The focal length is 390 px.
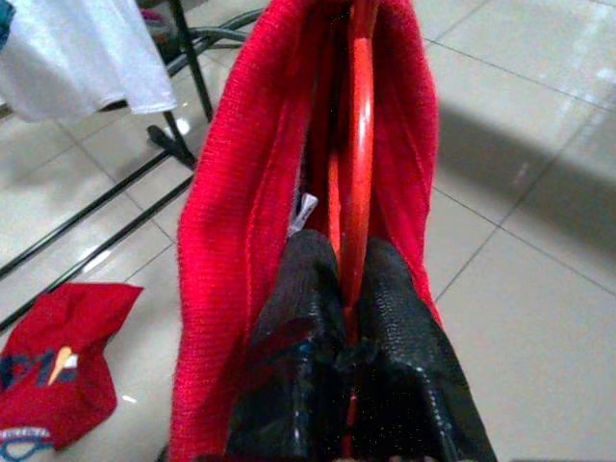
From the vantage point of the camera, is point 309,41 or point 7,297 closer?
point 309,41

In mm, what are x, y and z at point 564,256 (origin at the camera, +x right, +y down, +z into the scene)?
(543, 64, 823)

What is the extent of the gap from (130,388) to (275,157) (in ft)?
2.682

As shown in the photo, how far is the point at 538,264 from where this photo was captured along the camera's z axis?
0.820m

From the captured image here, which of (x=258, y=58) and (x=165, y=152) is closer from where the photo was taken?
(x=258, y=58)

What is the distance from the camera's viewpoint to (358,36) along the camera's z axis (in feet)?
0.261

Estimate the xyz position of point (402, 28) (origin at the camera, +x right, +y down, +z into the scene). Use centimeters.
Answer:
(2.3, -4.8, 9.4)

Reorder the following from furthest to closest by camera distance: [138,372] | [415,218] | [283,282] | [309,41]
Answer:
[138,372], [415,218], [309,41], [283,282]

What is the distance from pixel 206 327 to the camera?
80 millimetres

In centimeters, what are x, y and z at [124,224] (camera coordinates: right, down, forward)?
(-45.4, -0.4, 95.9)

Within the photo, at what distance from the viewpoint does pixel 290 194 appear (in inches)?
3.77

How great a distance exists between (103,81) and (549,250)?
3.180 ft

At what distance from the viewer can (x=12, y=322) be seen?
0.846 m

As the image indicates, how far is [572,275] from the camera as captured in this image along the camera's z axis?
0.800 meters

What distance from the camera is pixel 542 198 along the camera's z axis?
0.899m

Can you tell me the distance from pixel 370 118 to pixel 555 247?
0.923 metres

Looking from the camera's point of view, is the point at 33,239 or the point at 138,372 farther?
the point at 33,239

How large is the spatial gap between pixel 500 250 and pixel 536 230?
9.9 cm

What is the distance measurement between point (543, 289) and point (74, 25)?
3.283 ft

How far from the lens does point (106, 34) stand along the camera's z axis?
660 millimetres

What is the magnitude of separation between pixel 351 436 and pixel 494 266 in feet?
2.823

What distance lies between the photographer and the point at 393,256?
0.268 feet

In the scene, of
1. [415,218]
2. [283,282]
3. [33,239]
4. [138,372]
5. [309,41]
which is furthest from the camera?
[33,239]
